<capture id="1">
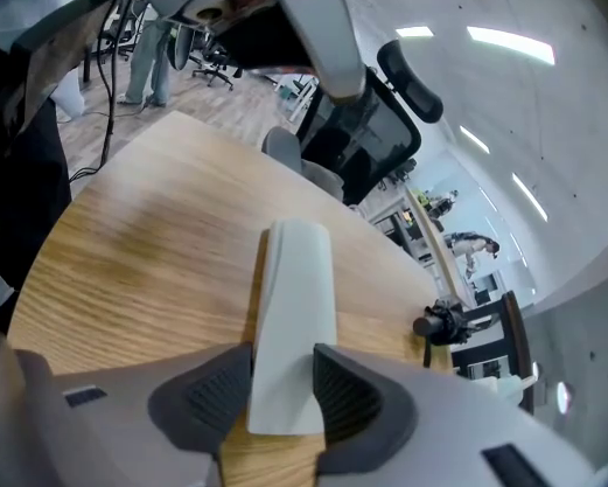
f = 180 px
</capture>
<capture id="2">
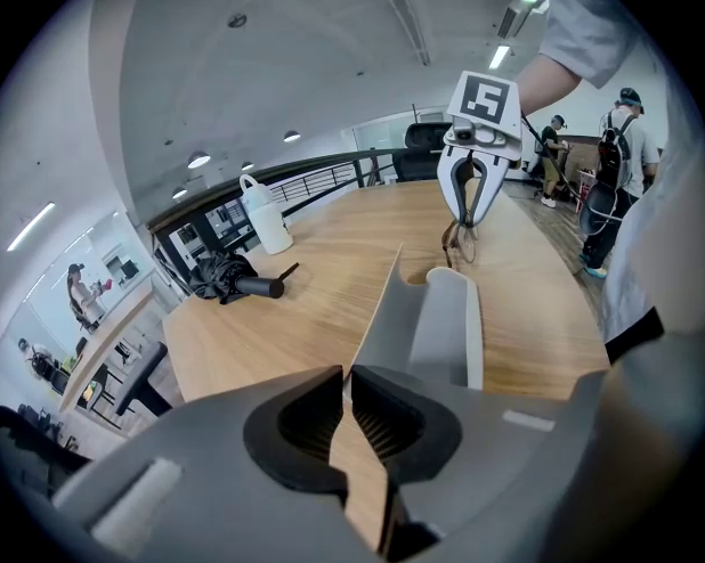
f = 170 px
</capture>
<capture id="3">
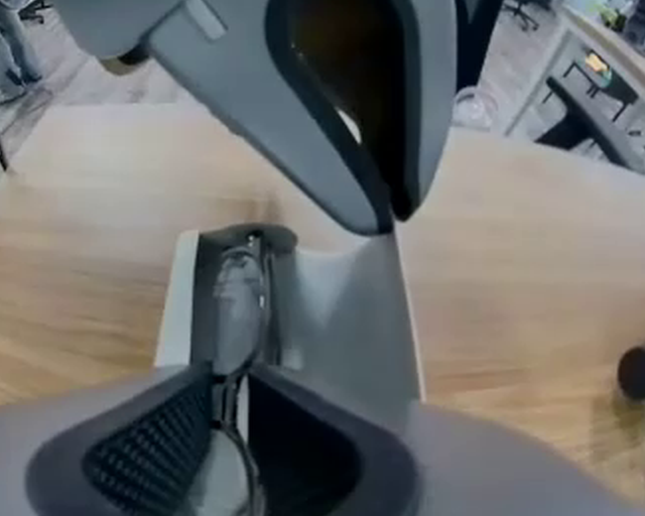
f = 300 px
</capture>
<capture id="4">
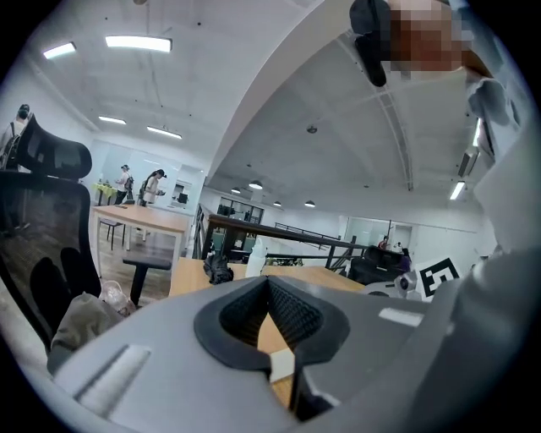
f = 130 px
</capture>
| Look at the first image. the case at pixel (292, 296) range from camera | 12.9 cm |
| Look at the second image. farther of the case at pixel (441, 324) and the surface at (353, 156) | the surface at (353, 156) |
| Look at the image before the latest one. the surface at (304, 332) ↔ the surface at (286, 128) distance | 9.0 cm |
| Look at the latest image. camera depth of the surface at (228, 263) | 72.8 cm |
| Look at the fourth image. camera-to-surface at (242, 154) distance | 448.4 cm |
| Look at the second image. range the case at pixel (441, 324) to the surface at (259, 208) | 44.3 cm |
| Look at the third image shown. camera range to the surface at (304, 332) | 14.0 cm |
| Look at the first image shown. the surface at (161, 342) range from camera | 7.1 cm |
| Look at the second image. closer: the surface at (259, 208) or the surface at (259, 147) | the surface at (259, 208) |
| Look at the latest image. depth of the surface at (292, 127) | 285.5 cm |
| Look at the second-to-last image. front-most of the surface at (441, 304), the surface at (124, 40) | the surface at (124, 40) |
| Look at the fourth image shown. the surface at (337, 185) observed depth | 511.0 cm |
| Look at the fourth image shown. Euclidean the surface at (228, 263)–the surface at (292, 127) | 340.9 cm |
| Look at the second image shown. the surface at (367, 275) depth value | 26.6 cm |
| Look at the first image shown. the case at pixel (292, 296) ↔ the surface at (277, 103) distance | 402.2 cm |
